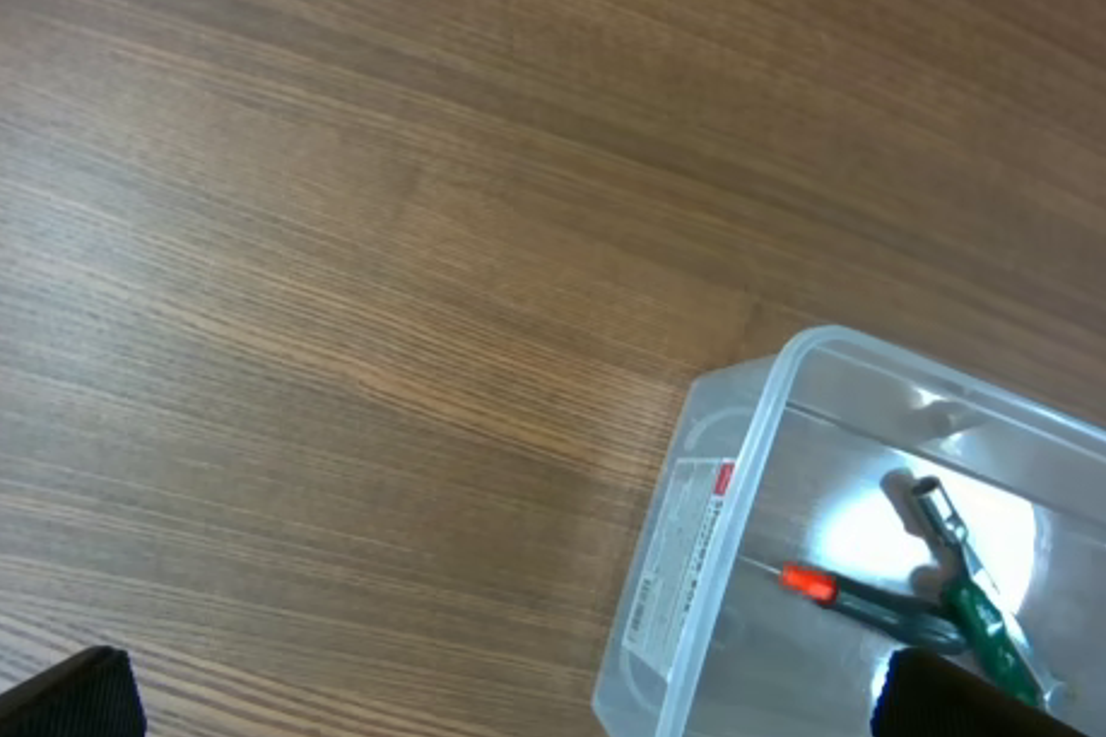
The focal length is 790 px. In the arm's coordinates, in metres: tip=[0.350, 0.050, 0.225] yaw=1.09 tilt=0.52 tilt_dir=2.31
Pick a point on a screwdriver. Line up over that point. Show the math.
Screwdriver: at (902, 615)
Spot straight below the gripper: (401, 507)
Offset right in the image ≈ 0.237 m
Offset up in the image ≈ -0.055 m
Image right, in the arm's axes = (cos(yaw), sin(yaw)) = (cos(1.09), sin(1.09)) = (0.462, 0.887)
Image up, in the arm's axes = (-sin(yaw), cos(yaw)) = (-0.887, 0.462)
Move = offset right * image right + offset up * image up = 0.237 * (0.462, 0.887) + (-0.055) * (-0.887, 0.462) = (0.158, 0.185) m
Target = tip + move = (0.350, 0.050) + (0.158, 0.185) = (0.508, 0.235) m
Length of the move = sqrt(0.158^2 + 0.185^2) = 0.243 m
Already lined up (within 0.02 m)? 0.243 >= 0.02, so no
